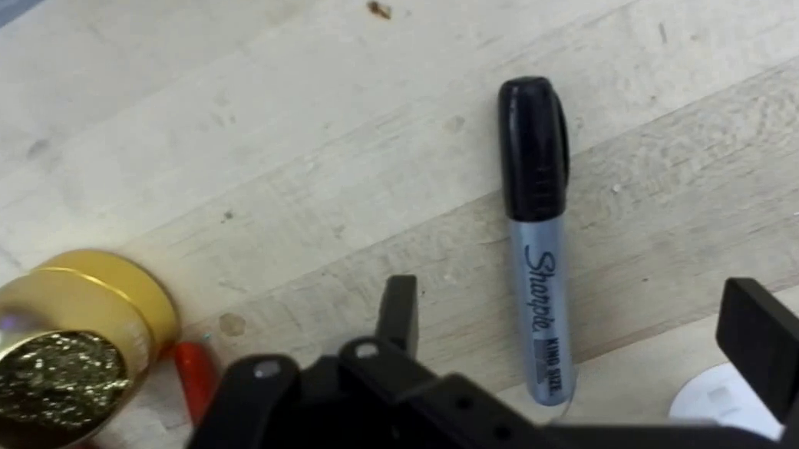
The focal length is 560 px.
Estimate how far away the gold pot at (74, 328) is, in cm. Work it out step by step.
True span ≈ 6.5 cm
Edge pixels: (16, 279), (100, 428)
Span in the image = √((100 - 16)² + (428 - 279)²) = 171 px
Distance = focal length · true span / span in the image = 560 · 6.5 / 171 = 21.3 cm
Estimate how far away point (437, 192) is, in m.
0.227
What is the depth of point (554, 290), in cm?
22.0
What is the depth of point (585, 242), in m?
0.234
